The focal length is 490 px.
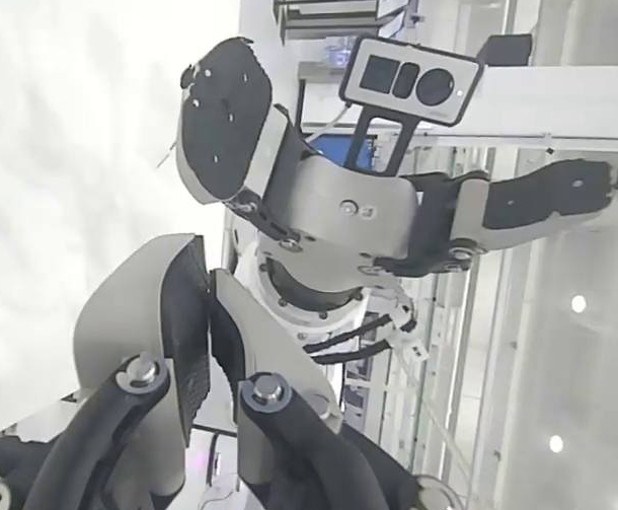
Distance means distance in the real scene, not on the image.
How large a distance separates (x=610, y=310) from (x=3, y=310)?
4213mm

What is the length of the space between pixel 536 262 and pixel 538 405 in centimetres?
121.8

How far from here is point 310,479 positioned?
7.6 centimetres

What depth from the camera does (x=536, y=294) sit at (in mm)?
4528

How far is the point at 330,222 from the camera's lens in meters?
0.216

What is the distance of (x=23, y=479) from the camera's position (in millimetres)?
65

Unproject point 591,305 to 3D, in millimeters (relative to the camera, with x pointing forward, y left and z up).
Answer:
(3952, -2033, -381)

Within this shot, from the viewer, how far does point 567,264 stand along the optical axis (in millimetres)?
4263

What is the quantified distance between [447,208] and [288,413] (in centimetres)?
15.7

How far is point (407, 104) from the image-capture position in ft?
0.885

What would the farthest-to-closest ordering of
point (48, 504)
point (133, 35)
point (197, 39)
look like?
1. point (197, 39)
2. point (133, 35)
3. point (48, 504)

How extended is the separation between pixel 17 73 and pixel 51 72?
0.111ft

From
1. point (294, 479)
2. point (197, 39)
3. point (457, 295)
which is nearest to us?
point (294, 479)

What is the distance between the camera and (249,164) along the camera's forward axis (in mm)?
185

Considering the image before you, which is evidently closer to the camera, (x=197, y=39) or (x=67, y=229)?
(x=67, y=229)

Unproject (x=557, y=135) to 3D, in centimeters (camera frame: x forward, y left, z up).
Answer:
(325.8, -147.8, 73.1)

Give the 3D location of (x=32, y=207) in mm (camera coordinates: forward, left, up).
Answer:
(266, 176, 31)

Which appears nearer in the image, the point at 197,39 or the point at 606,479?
the point at 197,39

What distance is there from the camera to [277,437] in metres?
0.081

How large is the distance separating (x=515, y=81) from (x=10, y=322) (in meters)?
3.524

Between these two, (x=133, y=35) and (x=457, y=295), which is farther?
(x=457, y=295)

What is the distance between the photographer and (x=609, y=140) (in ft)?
10.256

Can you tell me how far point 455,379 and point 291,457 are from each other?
507.0 centimetres
